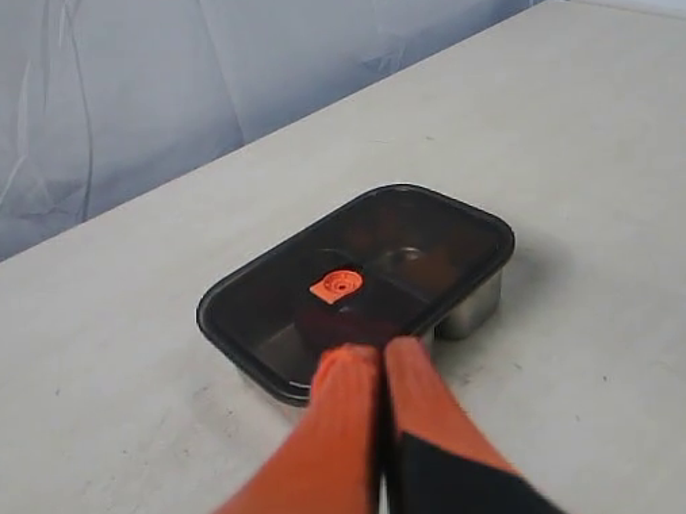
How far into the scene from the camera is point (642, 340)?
0.484 metres

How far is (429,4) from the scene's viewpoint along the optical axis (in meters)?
0.987

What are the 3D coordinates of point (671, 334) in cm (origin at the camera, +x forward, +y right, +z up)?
(48.2, 23.9, -5.6)

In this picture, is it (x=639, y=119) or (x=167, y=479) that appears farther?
(x=639, y=119)

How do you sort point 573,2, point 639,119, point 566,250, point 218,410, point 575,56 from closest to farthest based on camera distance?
1. point 218,410
2. point 566,250
3. point 639,119
4. point 575,56
5. point 573,2

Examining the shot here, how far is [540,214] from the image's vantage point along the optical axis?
0.623m

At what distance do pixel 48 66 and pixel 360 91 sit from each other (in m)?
0.394

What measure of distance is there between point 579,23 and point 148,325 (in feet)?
2.510

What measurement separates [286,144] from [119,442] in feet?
1.447

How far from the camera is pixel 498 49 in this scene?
95.1 centimetres

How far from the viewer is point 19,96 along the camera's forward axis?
0.720m

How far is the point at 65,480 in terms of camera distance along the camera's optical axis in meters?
0.482

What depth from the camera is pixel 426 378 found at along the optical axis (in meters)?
0.101

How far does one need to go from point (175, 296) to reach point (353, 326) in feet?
0.769

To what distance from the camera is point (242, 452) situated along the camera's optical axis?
0.472 m

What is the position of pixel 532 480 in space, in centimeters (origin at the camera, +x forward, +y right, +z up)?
(41.5, 11.6, -13.6)

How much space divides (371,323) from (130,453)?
0.641ft

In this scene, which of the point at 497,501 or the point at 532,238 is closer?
the point at 497,501

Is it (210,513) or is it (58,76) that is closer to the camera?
(210,513)

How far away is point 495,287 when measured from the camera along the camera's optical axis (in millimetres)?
500

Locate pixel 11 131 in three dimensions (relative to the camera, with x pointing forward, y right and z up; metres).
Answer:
(0.733, -0.355, 0.135)

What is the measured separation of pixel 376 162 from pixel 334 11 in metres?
0.273

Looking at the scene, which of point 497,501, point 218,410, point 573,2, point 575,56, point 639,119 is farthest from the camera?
point 573,2
